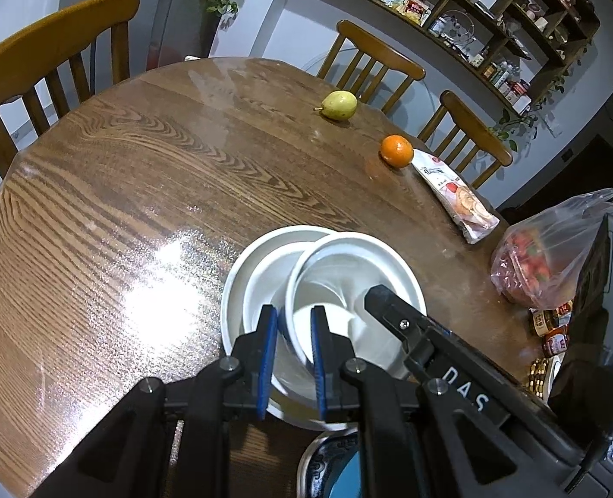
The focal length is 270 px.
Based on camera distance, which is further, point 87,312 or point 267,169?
point 267,169

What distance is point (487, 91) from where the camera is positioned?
36.92 inches

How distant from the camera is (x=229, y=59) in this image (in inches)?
16.64

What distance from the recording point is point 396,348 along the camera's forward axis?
0.443ft

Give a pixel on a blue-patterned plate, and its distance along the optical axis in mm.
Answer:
(320,461), 150 mm

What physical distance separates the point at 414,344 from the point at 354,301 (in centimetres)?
6.0

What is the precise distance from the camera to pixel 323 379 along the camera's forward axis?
0.08m

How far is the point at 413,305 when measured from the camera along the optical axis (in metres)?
0.14

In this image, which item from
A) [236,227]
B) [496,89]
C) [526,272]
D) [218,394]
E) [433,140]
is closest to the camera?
[218,394]

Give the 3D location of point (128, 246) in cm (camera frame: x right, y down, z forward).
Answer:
(-14.6, -0.2, 18.2)

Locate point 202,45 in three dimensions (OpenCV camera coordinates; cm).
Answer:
(-53.9, -107.3, 100.9)

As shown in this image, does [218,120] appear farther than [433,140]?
No

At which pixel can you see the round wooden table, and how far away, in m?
(126, 207), 0.196 m

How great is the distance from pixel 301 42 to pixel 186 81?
111.6cm

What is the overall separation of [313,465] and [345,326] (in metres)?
0.12

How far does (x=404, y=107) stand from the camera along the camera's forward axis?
1217 millimetres

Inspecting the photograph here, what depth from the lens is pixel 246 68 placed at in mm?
426

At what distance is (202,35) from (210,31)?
51 millimetres

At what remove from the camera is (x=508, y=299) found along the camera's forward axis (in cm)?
41.1

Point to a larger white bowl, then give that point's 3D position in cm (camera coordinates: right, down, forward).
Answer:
(251,263), at (-3.4, 0.9, 16.3)
